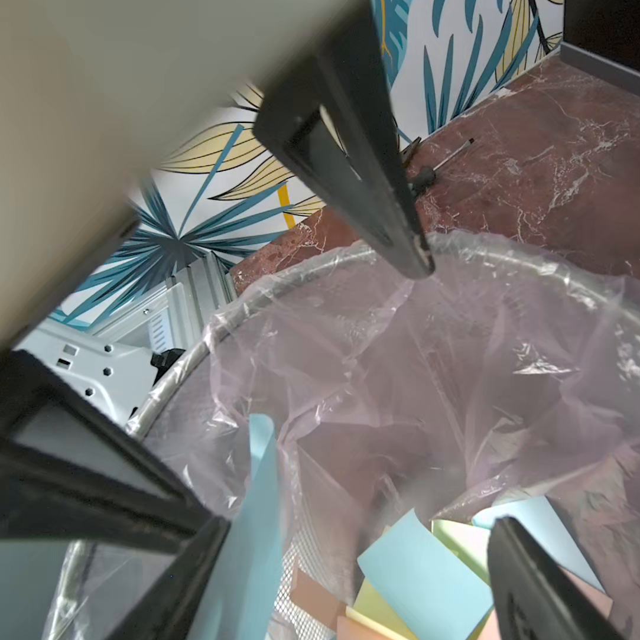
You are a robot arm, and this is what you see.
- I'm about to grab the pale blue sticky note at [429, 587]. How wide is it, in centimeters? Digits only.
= 4.9
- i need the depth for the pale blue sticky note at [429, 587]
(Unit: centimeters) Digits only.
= 24.4
